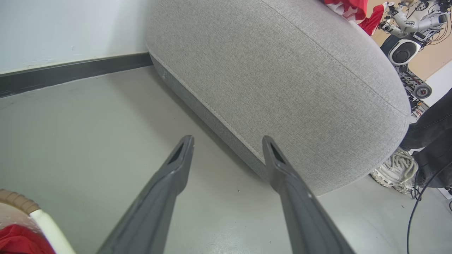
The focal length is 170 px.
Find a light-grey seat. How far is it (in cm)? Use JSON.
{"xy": [278, 71], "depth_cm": 26.8}
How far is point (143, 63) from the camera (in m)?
0.520
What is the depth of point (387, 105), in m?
0.236
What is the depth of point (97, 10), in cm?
34.2
